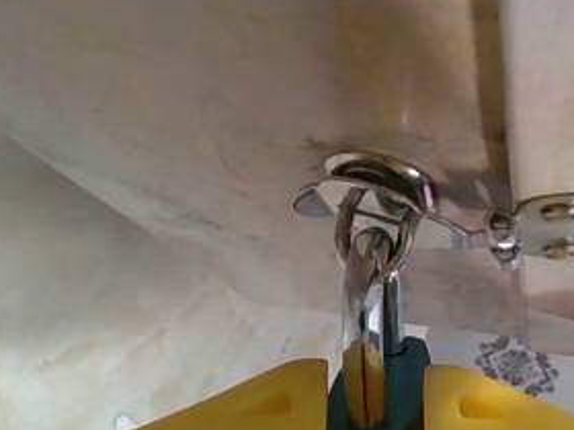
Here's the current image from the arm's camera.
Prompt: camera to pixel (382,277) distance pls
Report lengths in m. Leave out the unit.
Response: 0.092

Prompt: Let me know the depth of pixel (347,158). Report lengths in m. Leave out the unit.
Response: 0.096

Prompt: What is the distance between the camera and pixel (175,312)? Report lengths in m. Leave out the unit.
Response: 0.267

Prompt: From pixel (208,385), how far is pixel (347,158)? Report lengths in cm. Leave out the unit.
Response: 22.6

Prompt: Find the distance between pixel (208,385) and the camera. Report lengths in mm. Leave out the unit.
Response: 308

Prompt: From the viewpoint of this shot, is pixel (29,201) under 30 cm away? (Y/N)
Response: Y

